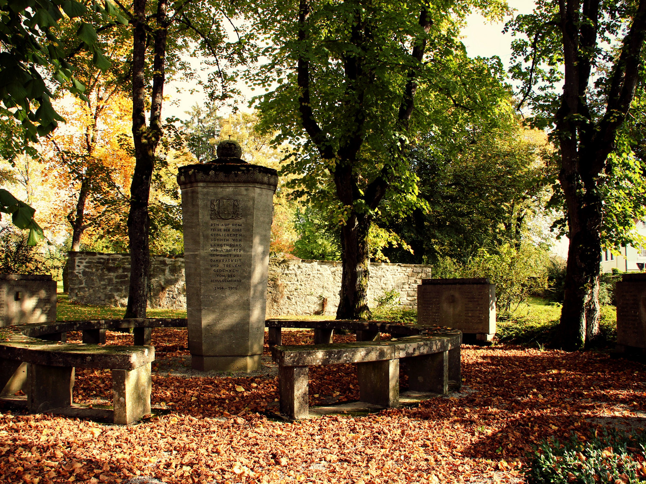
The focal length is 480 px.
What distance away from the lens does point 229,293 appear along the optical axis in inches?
244

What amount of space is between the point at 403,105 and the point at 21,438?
10325mm

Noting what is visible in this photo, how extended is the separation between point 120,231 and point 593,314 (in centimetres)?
1247

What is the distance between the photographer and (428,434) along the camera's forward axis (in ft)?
12.4

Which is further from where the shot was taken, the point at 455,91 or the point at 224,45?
the point at 224,45

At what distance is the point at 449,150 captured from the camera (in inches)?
542

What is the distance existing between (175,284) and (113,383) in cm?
1170

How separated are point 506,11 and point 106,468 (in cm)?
1539

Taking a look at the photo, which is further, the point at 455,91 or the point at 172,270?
the point at 172,270

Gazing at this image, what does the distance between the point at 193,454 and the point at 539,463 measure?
2170mm

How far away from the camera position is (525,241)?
23874mm

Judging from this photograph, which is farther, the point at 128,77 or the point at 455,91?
the point at 128,77

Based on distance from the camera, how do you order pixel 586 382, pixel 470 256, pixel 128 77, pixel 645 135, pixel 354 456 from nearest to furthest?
pixel 354 456 → pixel 586 382 → pixel 128 77 → pixel 645 135 → pixel 470 256

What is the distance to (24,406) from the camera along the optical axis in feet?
13.8

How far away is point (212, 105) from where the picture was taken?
14848 mm

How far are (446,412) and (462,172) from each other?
63.1ft

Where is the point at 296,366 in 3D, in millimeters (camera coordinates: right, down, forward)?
(-231, 1079, 4114)

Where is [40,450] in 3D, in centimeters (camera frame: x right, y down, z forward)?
(-189, 140, 316)

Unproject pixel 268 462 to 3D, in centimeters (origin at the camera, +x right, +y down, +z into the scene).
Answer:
(-37, 147, 318)

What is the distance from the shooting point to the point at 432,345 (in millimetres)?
4959

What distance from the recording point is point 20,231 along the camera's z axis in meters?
13.9

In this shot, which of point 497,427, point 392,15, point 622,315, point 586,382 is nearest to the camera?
point 497,427

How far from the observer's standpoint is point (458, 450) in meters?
3.47
